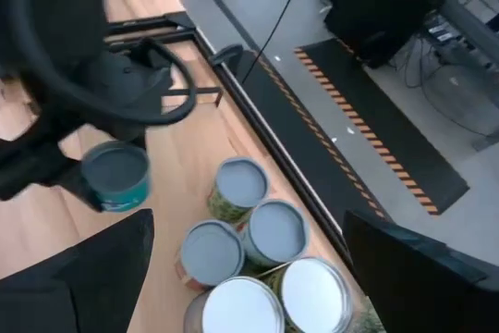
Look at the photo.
Q: Is the teal can still farther away than 3 inches along the line the tool tip is pointing? Reply YES or NO.
A: YES
Q: On which side, left or right, of the fingers is the teal can?
A: Left
